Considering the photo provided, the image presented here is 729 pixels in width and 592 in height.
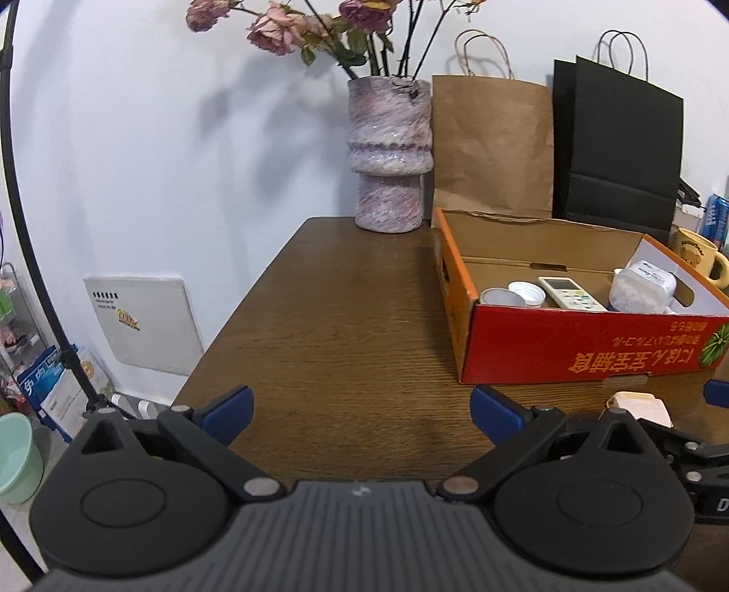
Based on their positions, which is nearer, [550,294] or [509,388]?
[509,388]

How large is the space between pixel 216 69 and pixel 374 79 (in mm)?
350

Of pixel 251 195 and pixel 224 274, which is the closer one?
pixel 251 195

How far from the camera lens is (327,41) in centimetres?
38.3

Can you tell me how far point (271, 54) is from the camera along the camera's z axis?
1.582 feet

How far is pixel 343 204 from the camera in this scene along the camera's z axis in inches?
24.43

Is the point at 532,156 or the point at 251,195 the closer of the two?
the point at 532,156

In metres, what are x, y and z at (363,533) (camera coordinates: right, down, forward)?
(0.000, 0.038, 0.047)

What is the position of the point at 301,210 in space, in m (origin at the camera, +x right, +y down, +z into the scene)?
(-0.118, -0.181, 0.636)

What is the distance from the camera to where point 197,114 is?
54.8 centimetres

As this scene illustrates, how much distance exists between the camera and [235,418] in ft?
0.380

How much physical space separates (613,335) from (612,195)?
379mm

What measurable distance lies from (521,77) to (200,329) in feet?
3.039

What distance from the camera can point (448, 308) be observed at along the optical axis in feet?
1.012

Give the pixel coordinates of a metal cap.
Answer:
[501, 298]

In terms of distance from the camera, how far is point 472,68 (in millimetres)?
460

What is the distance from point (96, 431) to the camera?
68mm

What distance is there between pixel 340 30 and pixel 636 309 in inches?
20.22
